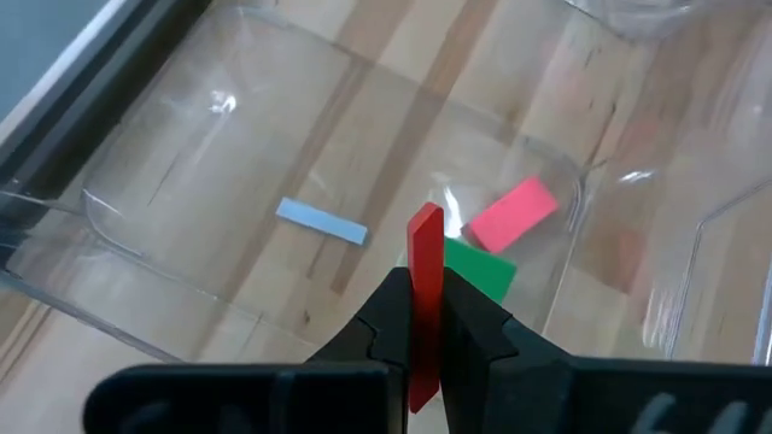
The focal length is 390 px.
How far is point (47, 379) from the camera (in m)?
0.162
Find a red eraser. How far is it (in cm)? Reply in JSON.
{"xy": [425, 353], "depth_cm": 8.6}
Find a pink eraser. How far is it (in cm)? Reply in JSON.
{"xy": [526, 205], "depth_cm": 19.8}
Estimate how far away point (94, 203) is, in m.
0.178
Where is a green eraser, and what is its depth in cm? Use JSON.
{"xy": [480, 267], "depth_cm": 18.0}
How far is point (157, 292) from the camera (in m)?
0.174
